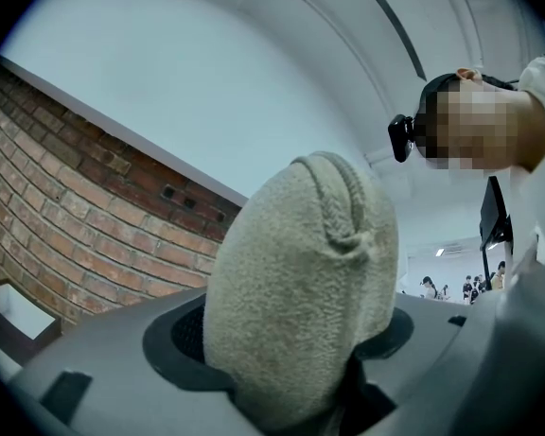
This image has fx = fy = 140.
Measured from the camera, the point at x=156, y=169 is 15.2 inches away.
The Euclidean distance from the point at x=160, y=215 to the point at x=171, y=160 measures 6.7 inches.
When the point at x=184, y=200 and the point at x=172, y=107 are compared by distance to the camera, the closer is the point at x=172, y=107.
